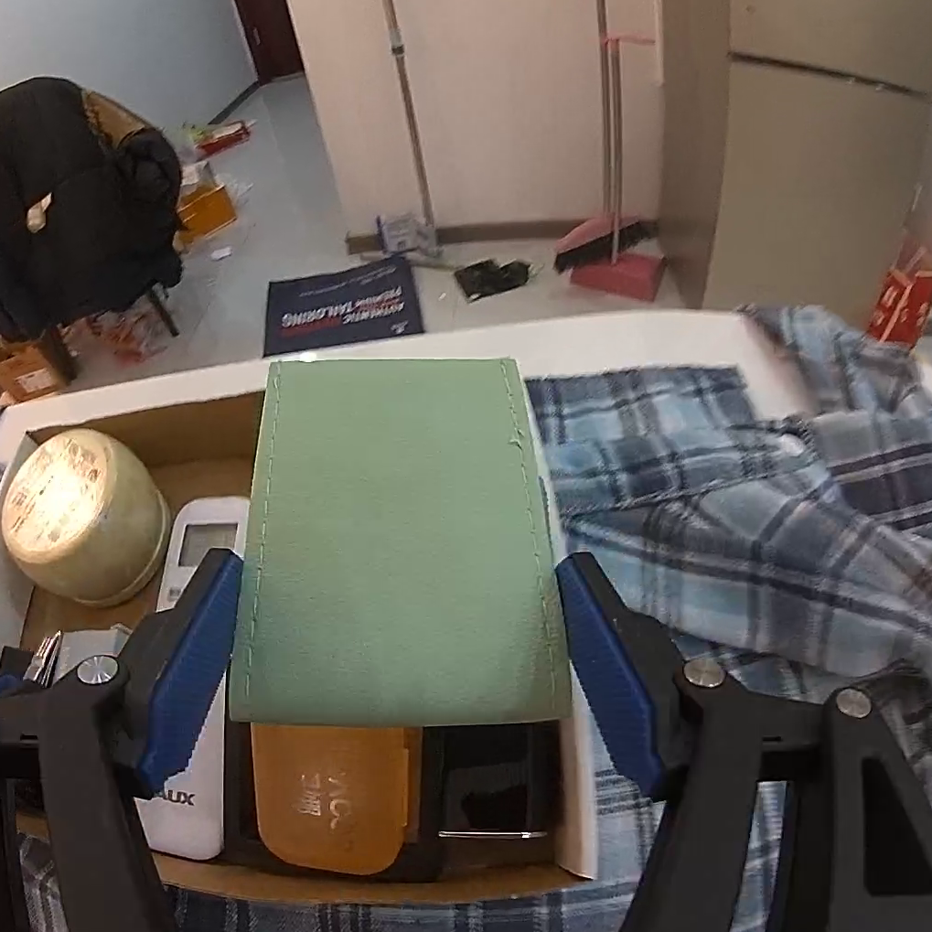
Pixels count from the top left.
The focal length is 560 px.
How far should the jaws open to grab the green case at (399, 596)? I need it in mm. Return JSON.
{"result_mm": 68}
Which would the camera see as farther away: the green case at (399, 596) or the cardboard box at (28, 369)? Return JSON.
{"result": "cardboard box"}
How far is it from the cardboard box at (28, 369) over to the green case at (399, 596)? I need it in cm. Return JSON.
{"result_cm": 181.0}
